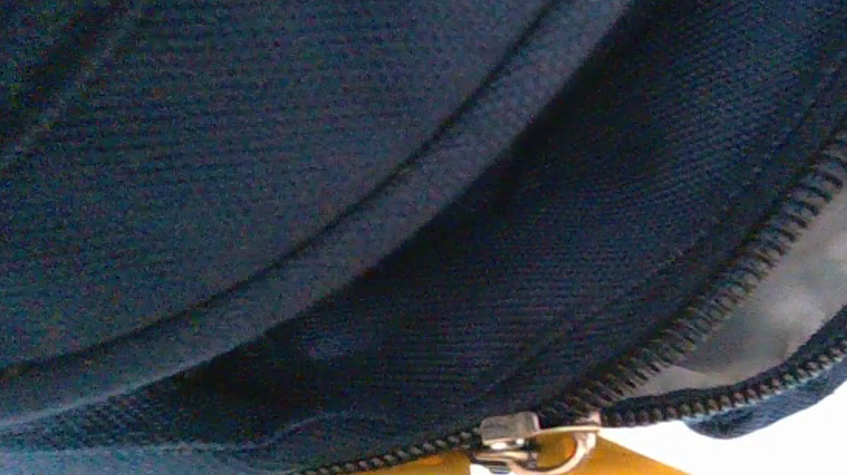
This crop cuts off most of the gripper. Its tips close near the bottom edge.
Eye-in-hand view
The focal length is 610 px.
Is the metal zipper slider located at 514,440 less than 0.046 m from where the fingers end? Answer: Yes.
